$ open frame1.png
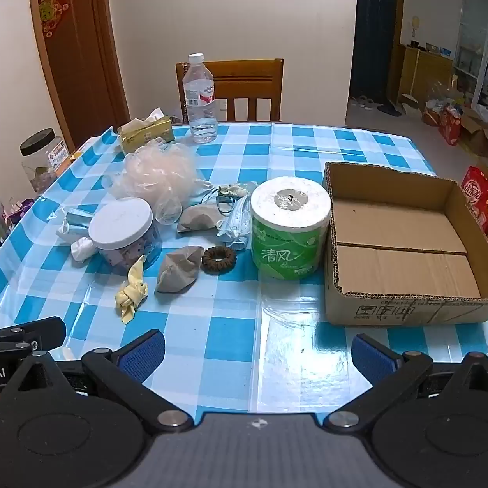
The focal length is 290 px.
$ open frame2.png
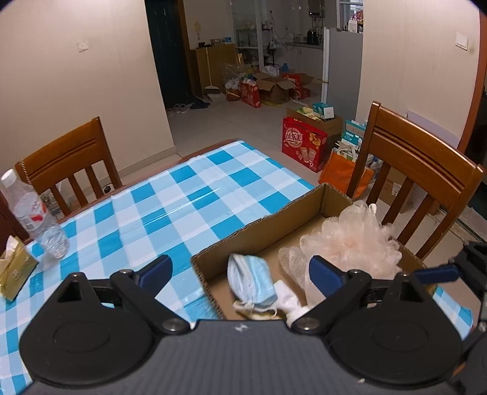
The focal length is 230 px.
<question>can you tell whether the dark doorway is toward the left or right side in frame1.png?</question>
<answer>Right.</answer>
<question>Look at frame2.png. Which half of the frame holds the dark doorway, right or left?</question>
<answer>Left.</answer>
